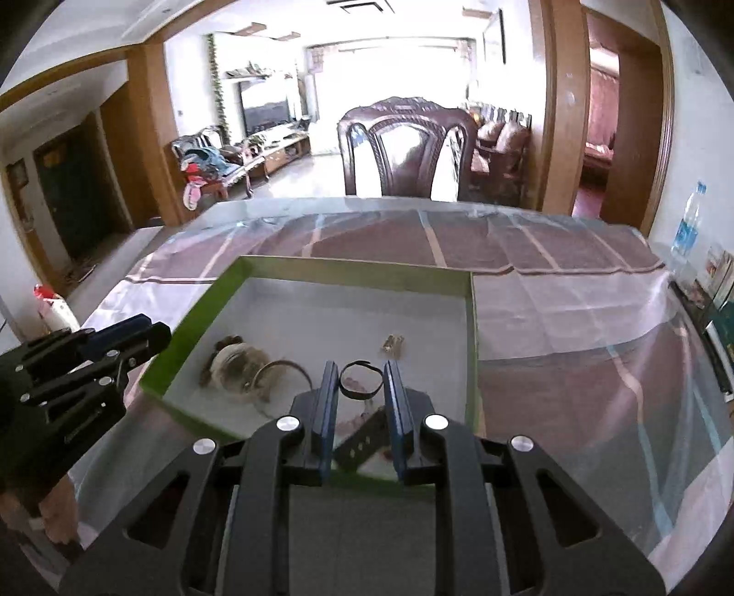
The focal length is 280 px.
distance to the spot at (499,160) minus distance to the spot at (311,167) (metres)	-1.80
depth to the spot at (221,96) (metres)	2.65
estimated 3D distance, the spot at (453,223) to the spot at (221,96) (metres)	3.89
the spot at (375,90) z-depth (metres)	4.26
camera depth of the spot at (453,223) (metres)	0.50
